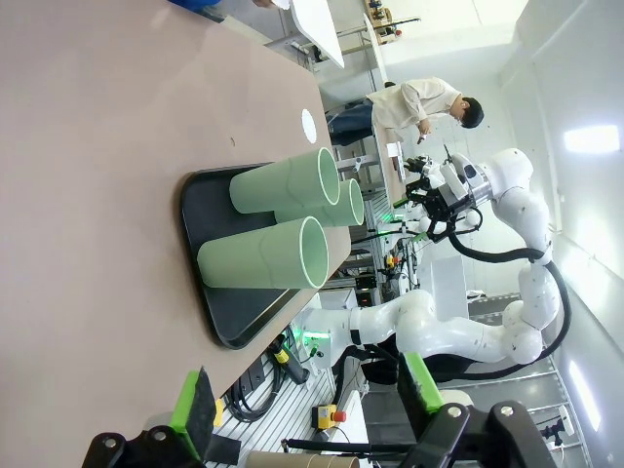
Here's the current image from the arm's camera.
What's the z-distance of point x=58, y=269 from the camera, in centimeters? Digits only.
26.4
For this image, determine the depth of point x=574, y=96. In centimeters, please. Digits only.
255.4
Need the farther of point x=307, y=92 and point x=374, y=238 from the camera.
point x=374, y=238
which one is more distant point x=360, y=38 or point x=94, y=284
point x=360, y=38
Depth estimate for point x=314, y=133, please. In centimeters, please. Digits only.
101.4
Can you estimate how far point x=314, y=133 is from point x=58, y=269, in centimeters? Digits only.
86.3
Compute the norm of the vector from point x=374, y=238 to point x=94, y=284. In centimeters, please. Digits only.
192.3
